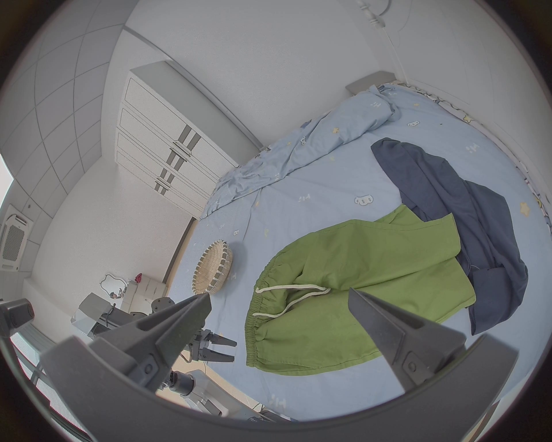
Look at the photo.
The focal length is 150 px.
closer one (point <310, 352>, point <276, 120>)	point <310, 352>
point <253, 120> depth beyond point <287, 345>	1.18 m
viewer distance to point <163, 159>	1.44 m
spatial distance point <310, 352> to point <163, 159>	2.11 m
